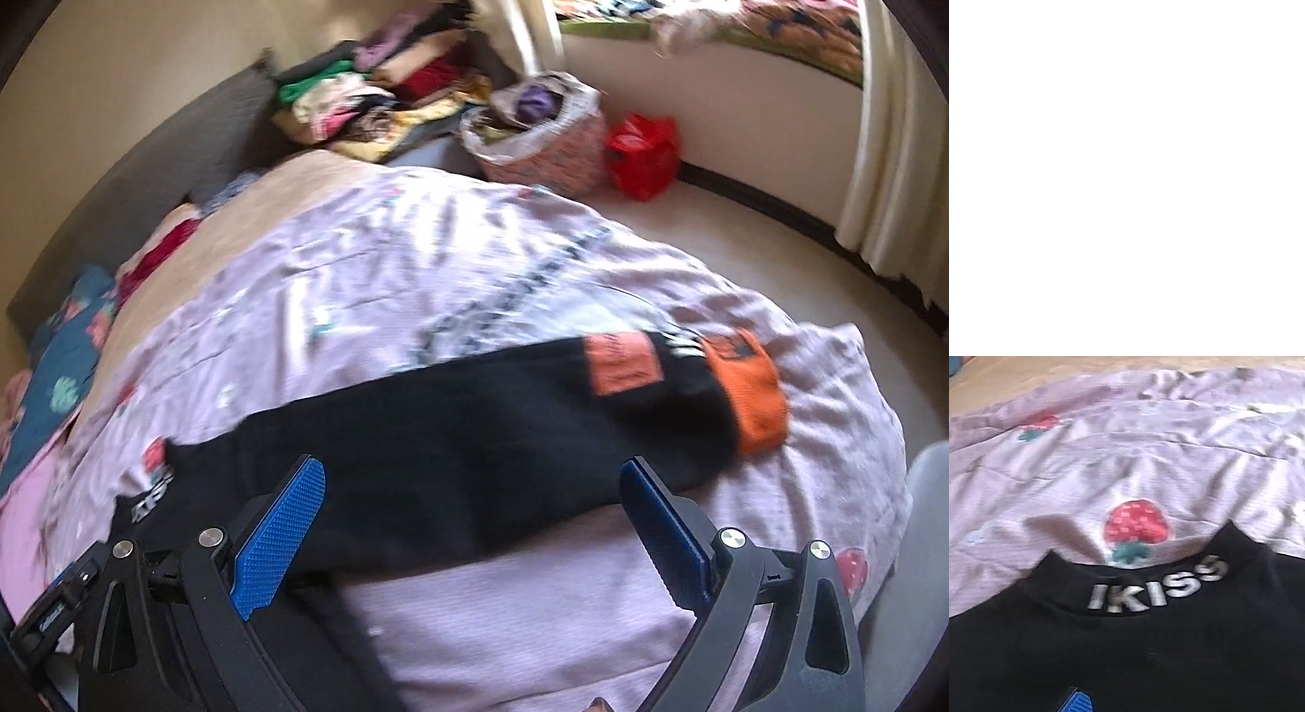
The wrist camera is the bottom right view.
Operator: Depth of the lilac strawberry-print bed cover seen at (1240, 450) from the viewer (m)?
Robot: about 0.382 m
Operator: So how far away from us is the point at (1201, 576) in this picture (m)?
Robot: about 0.246 m
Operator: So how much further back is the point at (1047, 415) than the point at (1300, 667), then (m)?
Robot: about 0.298 m
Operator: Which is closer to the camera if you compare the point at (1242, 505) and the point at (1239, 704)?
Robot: the point at (1239, 704)
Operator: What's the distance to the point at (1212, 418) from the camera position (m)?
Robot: about 0.444 m
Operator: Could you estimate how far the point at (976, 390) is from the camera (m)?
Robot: about 0.754 m
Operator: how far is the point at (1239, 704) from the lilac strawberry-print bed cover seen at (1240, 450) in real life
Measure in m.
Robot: about 0.282 m
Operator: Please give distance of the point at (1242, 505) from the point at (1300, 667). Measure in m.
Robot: about 0.161 m
